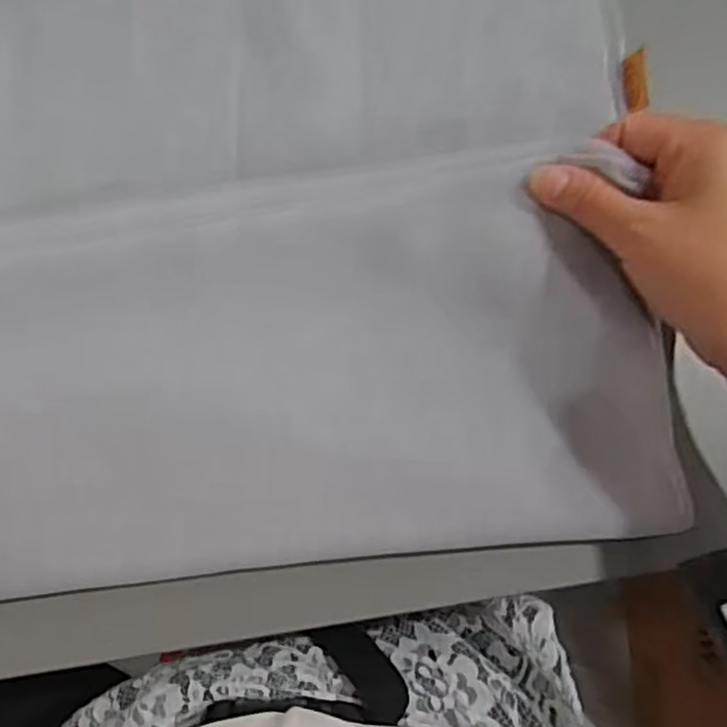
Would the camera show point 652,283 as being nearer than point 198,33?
Yes

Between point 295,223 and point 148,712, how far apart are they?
26.9 centimetres

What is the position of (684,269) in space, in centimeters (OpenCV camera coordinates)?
(12.9, -3.3, 36.6)

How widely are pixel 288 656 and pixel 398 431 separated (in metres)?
0.139

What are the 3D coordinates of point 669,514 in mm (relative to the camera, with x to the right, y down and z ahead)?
(146, 80, 403)

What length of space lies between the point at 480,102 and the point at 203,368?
201 mm

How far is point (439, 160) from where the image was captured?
40.6 centimetres

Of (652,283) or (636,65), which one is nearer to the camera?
(652,283)

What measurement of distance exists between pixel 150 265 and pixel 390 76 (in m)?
0.167

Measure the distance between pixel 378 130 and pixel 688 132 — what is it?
14.4 centimetres

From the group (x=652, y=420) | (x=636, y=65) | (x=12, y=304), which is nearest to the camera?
(x=12, y=304)

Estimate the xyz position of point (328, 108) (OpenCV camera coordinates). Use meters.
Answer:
(-0.025, -0.131, 0.438)

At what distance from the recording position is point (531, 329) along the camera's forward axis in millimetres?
409

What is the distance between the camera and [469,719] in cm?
38.7

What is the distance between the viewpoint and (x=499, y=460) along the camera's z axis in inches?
15.89

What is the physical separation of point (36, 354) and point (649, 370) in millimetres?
306

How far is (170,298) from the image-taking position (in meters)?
0.380

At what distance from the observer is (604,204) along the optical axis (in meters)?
0.384

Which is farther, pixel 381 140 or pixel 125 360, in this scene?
pixel 381 140

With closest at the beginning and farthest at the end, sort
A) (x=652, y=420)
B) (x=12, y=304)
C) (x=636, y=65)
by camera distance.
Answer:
1. (x=12, y=304)
2. (x=652, y=420)
3. (x=636, y=65)

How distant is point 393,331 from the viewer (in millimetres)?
400

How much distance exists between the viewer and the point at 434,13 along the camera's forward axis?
45.3cm

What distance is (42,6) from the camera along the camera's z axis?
0.420 m
